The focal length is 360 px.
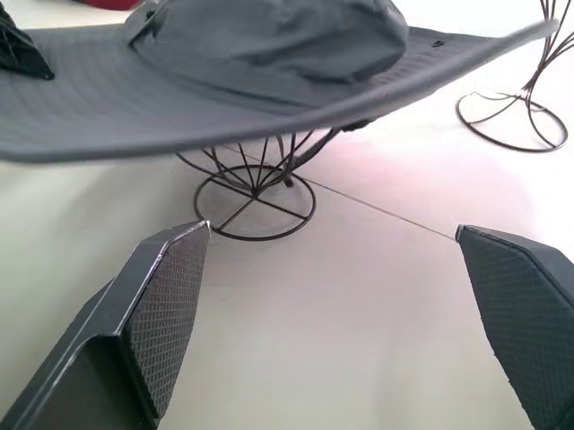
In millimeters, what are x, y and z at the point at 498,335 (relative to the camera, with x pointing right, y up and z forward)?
(51, -28, 82)

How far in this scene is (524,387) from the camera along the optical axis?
0.237 feet

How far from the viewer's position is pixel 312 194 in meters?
0.327

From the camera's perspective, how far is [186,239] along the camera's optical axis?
0.084 meters

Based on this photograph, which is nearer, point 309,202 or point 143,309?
point 143,309

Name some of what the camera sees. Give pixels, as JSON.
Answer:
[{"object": "black wire hat stand", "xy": [256, 202]}]

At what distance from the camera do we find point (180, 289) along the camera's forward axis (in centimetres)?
7.9

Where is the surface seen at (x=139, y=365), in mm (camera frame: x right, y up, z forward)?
(-25, -26, 61)

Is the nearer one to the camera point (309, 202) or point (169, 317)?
point (169, 317)

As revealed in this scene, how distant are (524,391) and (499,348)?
1.1cm

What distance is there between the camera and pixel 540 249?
0.242 ft

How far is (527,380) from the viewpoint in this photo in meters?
0.071

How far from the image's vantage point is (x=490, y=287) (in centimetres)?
8.7

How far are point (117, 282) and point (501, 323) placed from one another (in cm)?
8.4

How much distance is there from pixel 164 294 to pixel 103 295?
11mm

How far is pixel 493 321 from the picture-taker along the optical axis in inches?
3.34

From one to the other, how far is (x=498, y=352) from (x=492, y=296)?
0.013 meters

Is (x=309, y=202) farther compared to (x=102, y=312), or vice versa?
(x=309, y=202)
